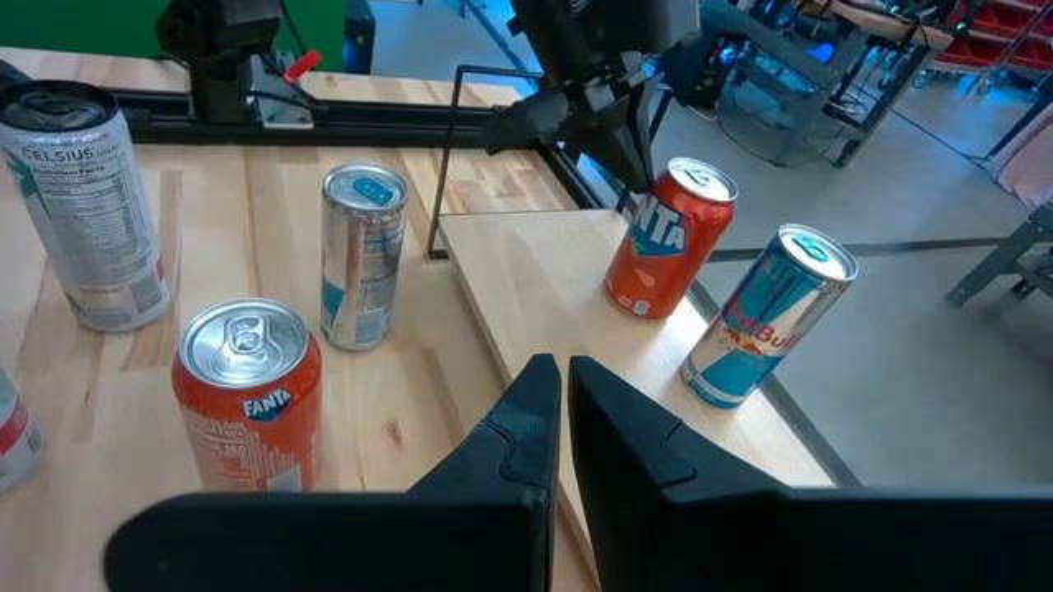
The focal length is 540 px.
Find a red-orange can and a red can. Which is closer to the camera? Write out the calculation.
Red-orange can: at (247, 367), depth ≈ 23.8 cm
Red can: at (681, 219), depth ≈ 38.2 cm
Compare the depths: 23.8 < 38.2
Answer: red-orange can
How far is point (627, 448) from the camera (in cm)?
6.8
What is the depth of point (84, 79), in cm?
57.4
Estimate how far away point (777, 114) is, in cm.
355.1
